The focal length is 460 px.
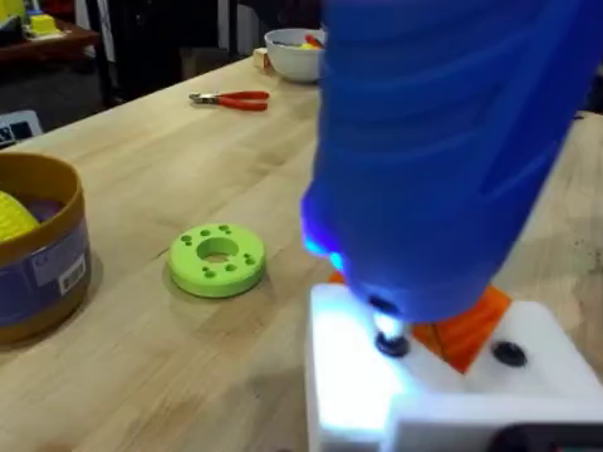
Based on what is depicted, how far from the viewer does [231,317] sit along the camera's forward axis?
379mm

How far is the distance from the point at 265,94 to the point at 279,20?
1.075m

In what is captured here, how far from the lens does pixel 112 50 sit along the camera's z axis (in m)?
2.736

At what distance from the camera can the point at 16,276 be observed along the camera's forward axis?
0.301m

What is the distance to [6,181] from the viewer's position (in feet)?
1.271

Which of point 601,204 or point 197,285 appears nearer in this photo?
point 197,285

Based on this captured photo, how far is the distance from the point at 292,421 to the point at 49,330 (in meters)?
0.203

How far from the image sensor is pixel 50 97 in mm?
3060

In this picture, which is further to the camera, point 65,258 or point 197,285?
point 197,285

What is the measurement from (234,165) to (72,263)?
0.289 meters

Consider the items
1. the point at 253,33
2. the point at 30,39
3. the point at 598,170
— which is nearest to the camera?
the point at 598,170

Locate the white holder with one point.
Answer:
(431, 383)

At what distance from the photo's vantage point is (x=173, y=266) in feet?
1.298

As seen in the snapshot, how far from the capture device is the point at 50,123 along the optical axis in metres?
2.707

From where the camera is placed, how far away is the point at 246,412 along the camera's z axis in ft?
1.016

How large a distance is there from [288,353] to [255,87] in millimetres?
612

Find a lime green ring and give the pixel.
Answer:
(216,259)

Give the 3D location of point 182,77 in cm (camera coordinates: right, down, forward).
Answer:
(-64.5, -80.8, 247.6)

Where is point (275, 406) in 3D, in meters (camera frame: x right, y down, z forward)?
(-0.018, 0.125, 0.315)

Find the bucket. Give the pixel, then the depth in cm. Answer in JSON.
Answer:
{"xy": [29, 283], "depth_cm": 31.1}
